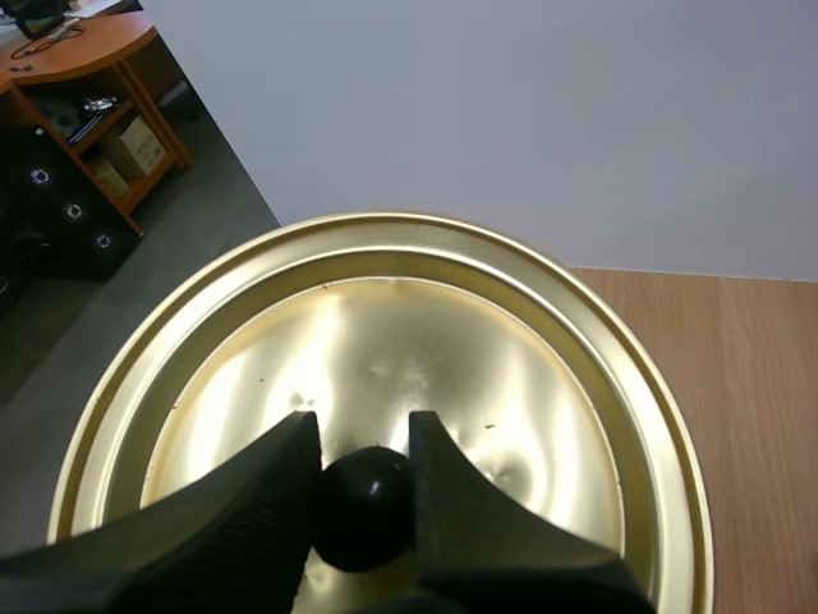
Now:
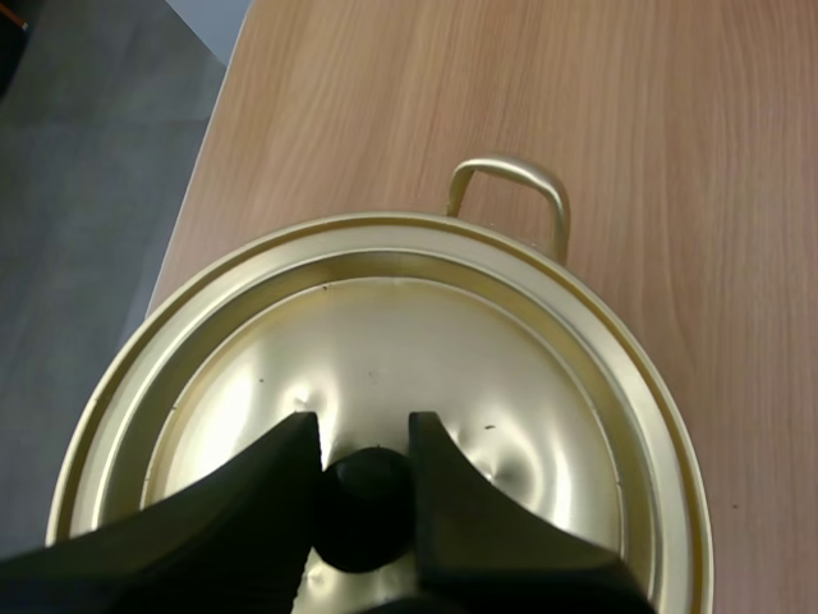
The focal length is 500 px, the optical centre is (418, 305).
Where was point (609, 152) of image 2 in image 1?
hidden
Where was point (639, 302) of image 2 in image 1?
hidden
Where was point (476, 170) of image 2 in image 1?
hidden
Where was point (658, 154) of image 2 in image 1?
hidden
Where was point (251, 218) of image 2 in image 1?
hidden
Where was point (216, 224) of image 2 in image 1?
hidden
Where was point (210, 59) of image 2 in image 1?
hidden
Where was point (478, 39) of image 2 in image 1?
hidden
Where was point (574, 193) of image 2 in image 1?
hidden
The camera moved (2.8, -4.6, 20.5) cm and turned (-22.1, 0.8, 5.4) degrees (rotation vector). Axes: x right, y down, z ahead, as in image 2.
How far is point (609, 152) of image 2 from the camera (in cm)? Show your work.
Match in image 1: hidden, so can't triangulate
Depth by eye ≈ 27.7 cm
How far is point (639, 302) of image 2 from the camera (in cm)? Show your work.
Match in image 1: hidden, so can't triangulate
Depth by eye ≈ 25.1 cm
